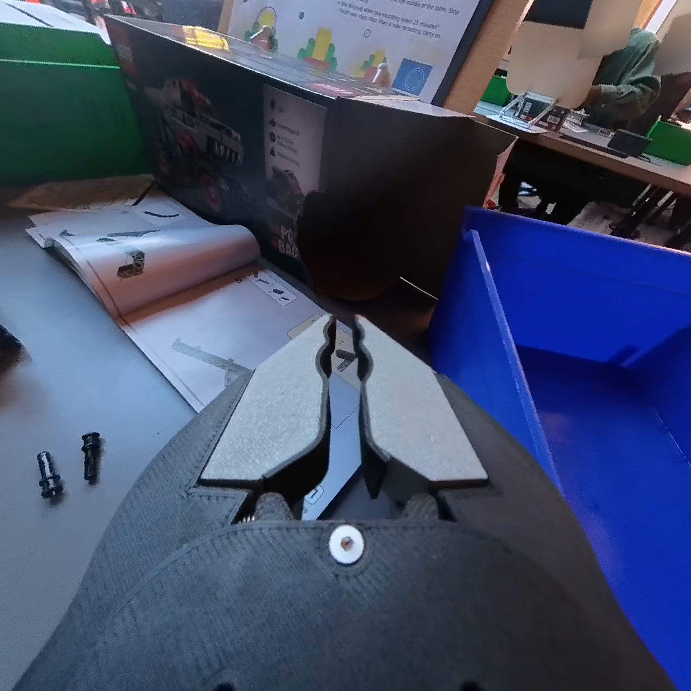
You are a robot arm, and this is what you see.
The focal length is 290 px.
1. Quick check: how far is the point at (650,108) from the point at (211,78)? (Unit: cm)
195.8
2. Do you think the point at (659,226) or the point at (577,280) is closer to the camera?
point at (577,280)
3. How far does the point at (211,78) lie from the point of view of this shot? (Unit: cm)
21.1
